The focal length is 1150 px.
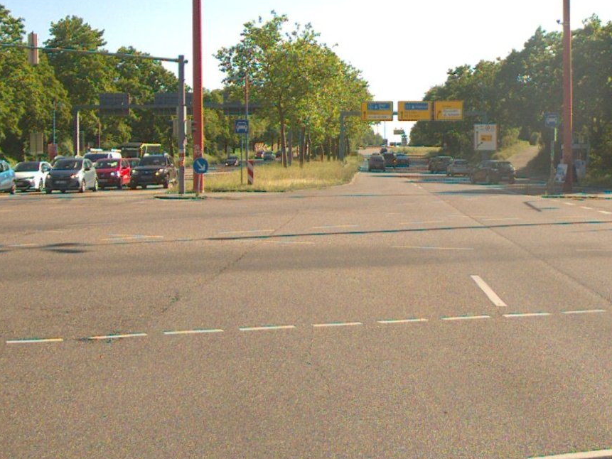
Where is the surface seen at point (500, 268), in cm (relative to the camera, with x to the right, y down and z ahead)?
(274, 53, 1614)

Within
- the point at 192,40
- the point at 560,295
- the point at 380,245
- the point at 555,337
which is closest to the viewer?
the point at 555,337

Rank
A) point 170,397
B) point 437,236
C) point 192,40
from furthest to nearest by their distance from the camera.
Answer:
1. point 192,40
2. point 437,236
3. point 170,397

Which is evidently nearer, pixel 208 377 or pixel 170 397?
pixel 170 397

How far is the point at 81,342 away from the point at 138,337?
551mm

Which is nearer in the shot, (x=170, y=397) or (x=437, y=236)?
(x=170, y=397)

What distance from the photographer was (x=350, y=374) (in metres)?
8.48

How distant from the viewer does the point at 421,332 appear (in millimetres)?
10564

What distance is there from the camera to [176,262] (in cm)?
1706

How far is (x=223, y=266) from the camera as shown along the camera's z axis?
54.4ft

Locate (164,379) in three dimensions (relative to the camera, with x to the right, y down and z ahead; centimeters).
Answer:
(-101, 102, 837)

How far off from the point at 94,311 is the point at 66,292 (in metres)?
1.58

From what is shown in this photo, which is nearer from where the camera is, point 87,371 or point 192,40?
point 87,371

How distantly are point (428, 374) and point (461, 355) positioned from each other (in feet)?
2.76

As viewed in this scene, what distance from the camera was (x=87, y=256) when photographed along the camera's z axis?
18.0m

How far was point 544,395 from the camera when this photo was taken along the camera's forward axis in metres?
7.68

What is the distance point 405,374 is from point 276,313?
10.9 ft

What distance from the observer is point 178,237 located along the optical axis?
2210 centimetres

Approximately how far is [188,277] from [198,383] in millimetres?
6835

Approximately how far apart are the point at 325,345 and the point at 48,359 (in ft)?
7.39

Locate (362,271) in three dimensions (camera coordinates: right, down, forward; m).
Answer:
(0.77, 0.55, 15.67)

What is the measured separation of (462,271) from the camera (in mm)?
15659

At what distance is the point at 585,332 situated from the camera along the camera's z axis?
1060cm
